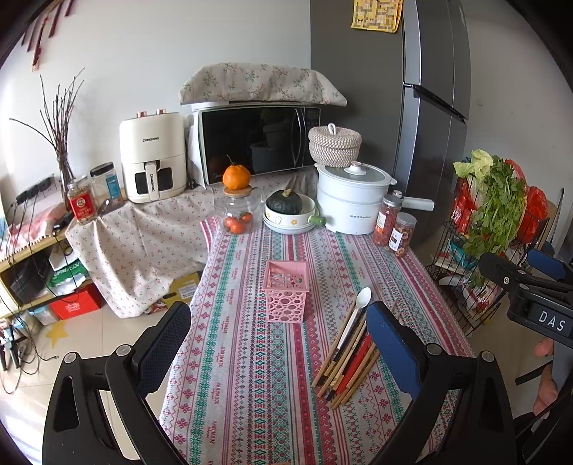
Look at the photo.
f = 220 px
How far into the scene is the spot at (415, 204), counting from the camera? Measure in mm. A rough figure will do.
651 mm
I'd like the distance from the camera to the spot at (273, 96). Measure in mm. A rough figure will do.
614 mm
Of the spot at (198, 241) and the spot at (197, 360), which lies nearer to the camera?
The spot at (197, 360)
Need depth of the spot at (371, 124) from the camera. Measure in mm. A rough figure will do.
754 mm
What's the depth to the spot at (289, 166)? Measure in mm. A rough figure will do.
816 mm
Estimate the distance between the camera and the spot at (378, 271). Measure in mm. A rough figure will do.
530 mm
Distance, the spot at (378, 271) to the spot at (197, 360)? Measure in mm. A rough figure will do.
469 mm
